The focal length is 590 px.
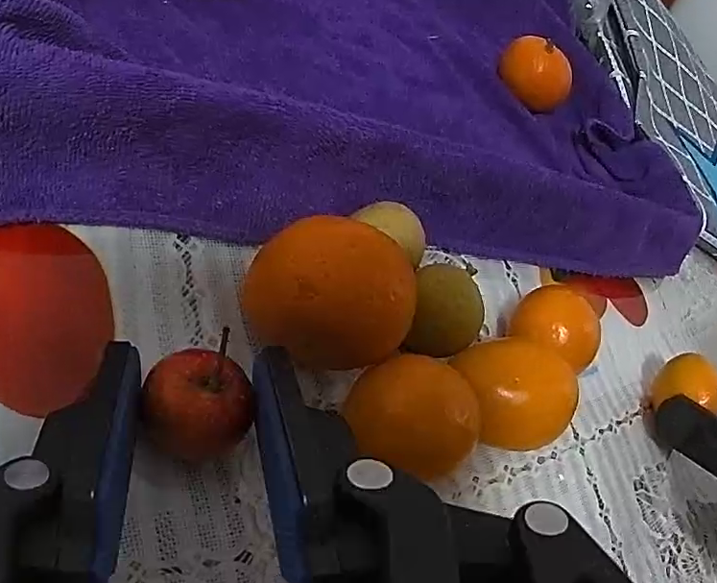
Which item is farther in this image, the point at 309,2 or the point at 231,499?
the point at 309,2

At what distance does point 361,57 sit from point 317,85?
0.144ft

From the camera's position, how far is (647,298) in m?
0.28

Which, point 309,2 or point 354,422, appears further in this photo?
point 309,2

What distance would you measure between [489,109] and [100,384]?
0.801 ft

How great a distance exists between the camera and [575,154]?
312 millimetres

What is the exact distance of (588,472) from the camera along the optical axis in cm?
18.9

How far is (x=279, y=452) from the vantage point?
8.7cm

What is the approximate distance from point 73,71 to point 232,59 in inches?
3.76

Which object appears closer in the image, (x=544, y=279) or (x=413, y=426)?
(x=413, y=426)

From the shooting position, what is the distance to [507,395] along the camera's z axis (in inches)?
5.97

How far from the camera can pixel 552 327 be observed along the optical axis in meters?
0.18

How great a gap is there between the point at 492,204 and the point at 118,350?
0.434 feet

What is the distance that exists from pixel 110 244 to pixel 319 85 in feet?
0.38

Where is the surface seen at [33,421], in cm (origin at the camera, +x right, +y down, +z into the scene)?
(-6.4, 2.8, 10.4)

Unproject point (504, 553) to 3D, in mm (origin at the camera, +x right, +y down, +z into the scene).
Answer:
(22, 37, 76)

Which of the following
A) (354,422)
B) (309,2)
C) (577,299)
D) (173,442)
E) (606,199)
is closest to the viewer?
(173,442)

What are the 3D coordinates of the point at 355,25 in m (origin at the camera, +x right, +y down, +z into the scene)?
(0.003, -0.126, 0.265)

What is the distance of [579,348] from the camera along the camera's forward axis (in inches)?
7.16

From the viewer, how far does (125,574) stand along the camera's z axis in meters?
0.10

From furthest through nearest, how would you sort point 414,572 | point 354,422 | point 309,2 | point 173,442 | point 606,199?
1. point 309,2
2. point 606,199
3. point 354,422
4. point 173,442
5. point 414,572

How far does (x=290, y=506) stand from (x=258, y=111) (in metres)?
0.10

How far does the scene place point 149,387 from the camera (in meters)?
0.11
